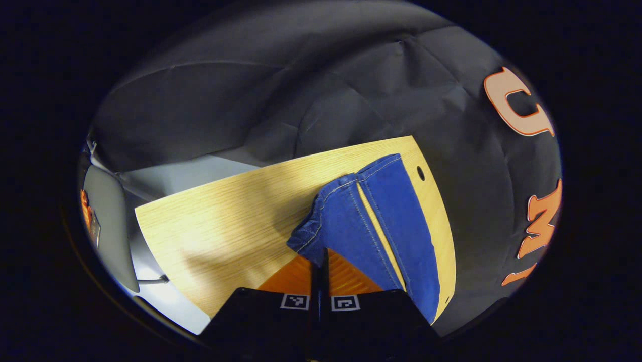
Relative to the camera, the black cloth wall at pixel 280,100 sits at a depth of 511 mm.
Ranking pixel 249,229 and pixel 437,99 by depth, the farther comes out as pixel 437,99.
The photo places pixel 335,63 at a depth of 398 mm.
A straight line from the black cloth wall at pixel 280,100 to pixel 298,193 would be 484 mm long.
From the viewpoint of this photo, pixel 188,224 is 115 mm away.
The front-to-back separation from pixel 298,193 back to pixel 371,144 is 149 mm.
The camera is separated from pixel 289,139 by 718 mm.
